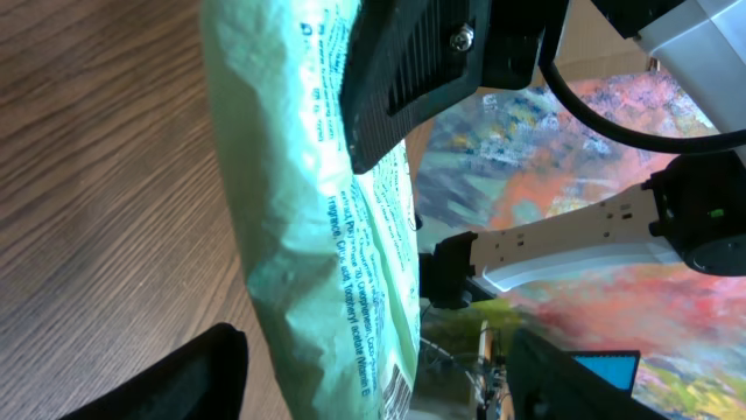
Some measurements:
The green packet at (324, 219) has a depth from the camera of 2.5in.
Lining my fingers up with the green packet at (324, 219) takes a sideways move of 0.3in to the left.
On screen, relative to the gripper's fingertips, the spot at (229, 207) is higher.
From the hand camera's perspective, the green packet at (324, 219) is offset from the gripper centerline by 1.7in up.
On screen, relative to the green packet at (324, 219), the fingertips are lower.
